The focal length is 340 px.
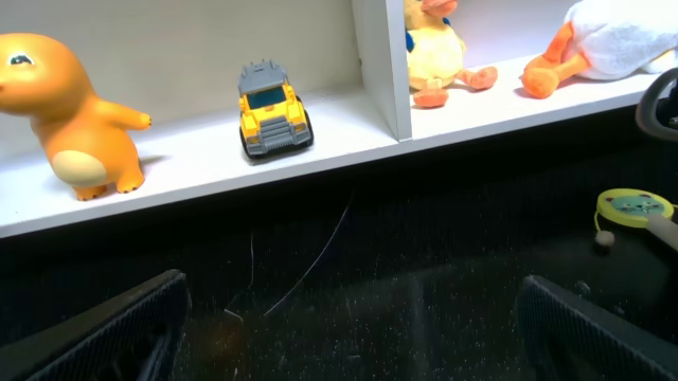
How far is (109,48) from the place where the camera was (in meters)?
0.409

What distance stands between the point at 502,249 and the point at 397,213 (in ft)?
0.359

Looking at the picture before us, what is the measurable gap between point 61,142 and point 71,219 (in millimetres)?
77

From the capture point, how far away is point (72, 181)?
0.941 feet

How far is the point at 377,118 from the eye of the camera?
0.346 meters

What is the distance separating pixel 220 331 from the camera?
28.8cm

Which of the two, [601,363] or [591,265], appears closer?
[601,363]

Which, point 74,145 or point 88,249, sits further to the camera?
point 88,249

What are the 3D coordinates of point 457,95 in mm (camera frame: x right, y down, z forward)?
(128, -98, 349)

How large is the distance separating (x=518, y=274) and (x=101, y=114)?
1.202 ft

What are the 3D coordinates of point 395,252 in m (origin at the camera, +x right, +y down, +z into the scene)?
(0.061, 0.058, 0.325)

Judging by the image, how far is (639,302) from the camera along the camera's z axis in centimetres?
23.7

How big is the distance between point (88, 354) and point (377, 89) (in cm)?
32.2

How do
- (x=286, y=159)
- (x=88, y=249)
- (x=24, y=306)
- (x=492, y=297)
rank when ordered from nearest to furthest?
(x=492, y=297), (x=286, y=159), (x=24, y=306), (x=88, y=249)

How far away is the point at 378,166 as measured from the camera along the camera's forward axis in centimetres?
45.4

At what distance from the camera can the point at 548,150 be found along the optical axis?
41.1 cm

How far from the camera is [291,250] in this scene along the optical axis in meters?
0.355

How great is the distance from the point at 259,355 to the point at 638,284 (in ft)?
0.941

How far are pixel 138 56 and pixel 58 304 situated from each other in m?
0.293

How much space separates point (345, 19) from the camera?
0.417 metres

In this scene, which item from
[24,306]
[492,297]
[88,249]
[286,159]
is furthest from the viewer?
[88,249]

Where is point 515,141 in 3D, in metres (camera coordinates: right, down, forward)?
(0.239, -0.065, 0.445)

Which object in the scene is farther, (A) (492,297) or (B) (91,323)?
(A) (492,297)
